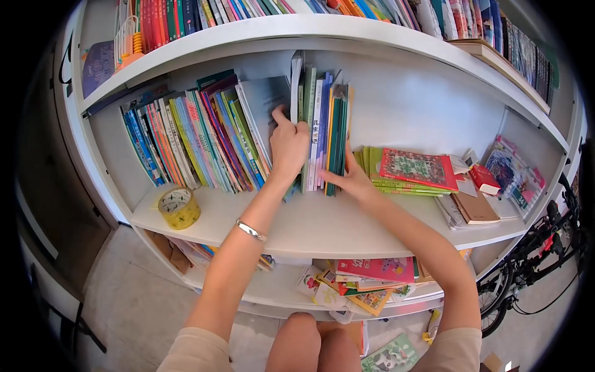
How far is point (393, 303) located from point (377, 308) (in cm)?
7.6

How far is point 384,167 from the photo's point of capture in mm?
437

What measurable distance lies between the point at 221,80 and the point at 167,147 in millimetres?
204

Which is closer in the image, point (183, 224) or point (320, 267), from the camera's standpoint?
point (183, 224)

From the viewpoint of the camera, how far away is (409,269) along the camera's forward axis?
414mm

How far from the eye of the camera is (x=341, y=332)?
629 millimetres

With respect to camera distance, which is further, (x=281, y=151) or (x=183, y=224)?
(x=183, y=224)

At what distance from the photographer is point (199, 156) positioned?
37.9 cm

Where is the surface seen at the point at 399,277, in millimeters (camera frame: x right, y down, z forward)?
(237, 226, 398)

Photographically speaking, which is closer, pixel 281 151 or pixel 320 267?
pixel 281 151

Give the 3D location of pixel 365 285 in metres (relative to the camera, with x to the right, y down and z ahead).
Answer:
(0.157, 0.256, 0.430)

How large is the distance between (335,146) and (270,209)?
16.0 cm

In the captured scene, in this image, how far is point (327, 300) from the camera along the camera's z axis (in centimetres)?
49.5

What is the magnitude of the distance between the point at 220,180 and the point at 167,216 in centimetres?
14.7

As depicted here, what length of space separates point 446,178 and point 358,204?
0.251 meters

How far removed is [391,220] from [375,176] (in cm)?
13.2

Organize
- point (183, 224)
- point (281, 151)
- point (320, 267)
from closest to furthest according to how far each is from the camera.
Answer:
point (281, 151)
point (183, 224)
point (320, 267)

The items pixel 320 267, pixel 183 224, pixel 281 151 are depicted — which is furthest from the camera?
pixel 320 267

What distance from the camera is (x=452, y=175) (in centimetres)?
37.9

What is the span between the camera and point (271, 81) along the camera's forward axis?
36.2 centimetres

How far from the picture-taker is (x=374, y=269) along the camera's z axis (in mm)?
417

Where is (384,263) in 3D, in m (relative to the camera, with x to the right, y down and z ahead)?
(0.205, 0.195, 0.430)

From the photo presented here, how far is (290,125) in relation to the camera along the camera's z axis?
301mm
